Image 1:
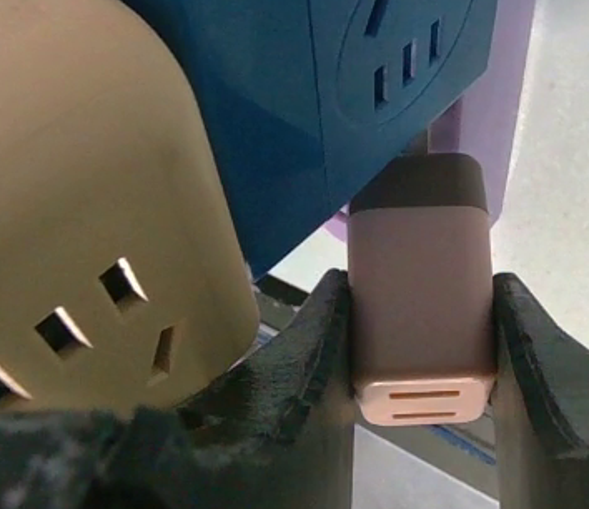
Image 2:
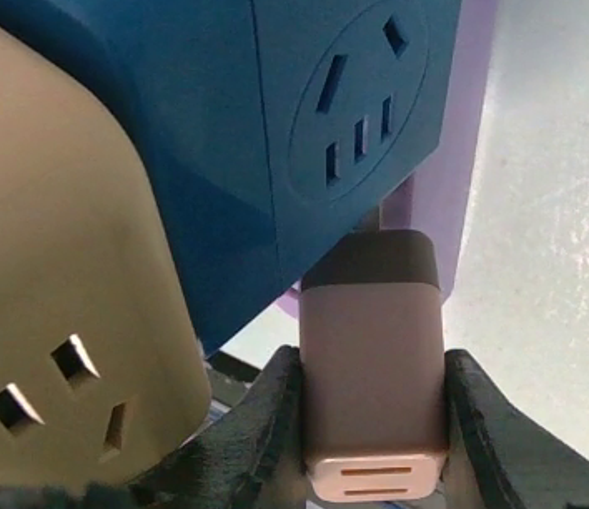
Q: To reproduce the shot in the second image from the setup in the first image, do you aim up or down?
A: up
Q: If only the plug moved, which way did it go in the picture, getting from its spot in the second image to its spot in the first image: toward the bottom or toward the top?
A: toward the top
